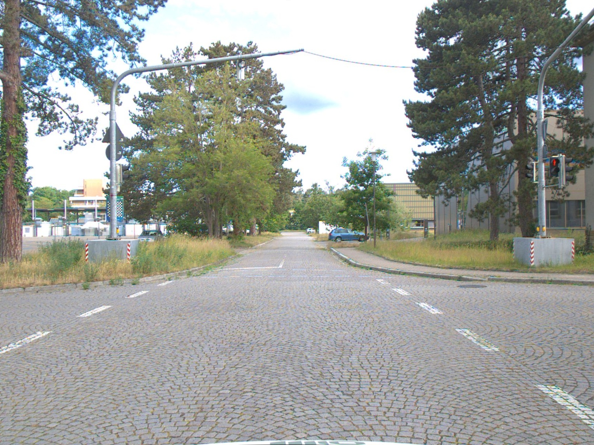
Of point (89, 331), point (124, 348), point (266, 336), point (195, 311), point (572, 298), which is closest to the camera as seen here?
point (124, 348)

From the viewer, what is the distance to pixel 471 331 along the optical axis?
28.2 feet

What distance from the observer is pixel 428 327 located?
898 centimetres

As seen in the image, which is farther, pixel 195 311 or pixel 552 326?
pixel 195 311

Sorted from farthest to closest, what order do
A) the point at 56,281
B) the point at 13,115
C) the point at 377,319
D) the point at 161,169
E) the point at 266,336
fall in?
the point at 161,169, the point at 13,115, the point at 56,281, the point at 377,319, the point at 266,336

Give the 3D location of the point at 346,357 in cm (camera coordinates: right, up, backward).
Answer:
(58, -148, -693)

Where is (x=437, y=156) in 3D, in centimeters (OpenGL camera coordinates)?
(855, 382, -3671)

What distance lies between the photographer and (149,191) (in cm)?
5658

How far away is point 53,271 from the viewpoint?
56.5ft

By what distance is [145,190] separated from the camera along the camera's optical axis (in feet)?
198

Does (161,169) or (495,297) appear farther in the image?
(161,169)

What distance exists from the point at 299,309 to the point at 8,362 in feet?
17.5

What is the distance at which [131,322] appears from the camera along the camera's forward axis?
990 cm

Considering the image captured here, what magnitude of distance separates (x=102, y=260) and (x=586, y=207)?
1155 inches

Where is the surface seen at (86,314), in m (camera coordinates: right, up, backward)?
(-3.83, -1.60, -10.86)

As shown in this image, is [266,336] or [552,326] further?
[552,326]

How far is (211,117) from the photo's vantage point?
5580cm

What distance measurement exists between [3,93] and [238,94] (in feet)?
115

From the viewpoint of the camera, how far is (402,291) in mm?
13981

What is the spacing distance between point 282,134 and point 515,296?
169 feet

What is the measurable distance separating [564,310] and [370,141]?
36740 millimetres

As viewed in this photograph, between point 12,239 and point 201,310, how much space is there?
10.9 m

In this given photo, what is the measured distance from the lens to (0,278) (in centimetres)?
1561
